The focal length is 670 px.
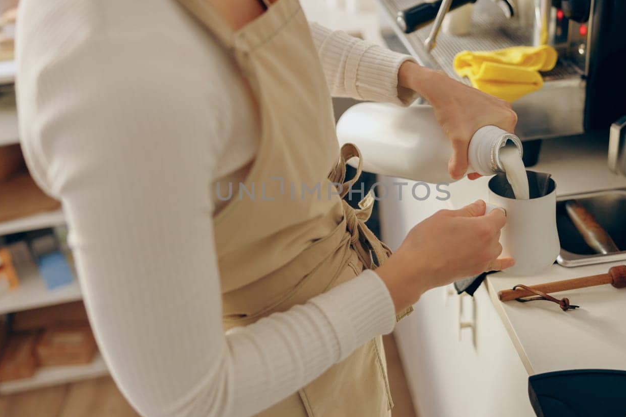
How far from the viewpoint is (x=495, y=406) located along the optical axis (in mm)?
976

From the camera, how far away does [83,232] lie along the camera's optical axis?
447 mm

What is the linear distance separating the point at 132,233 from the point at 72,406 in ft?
5.89

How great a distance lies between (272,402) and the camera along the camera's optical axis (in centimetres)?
59

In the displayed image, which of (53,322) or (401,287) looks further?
(53,322)

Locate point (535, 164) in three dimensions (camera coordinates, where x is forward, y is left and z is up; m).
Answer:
(1.20, -0.40, 0.08)

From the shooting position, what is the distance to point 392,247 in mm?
1948

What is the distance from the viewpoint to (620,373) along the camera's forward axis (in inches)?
27.7

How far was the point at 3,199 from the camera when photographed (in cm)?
195

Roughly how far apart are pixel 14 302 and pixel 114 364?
5.49 ft

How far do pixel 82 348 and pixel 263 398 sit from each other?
1701mm

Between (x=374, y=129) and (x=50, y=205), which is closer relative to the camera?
(x=374, y=129)

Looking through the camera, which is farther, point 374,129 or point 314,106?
point 374,129

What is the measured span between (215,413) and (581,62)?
0.94 metres

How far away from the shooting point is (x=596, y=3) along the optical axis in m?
1.07

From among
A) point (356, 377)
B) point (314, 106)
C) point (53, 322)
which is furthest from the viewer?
point (53, 322)

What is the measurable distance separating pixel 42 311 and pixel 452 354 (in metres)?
1.53

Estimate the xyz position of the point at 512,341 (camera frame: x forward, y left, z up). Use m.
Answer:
(0.84, -0.25, -0.17)

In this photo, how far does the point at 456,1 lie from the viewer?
4.15 feet

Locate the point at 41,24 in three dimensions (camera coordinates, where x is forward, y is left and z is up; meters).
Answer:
(0.47, 0.19, 0.13)

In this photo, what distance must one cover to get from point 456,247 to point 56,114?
424 mm

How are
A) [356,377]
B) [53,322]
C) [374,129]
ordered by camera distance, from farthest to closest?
1. [53,322]
2. [374,129]
3. [356,377]

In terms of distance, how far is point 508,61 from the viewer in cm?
118
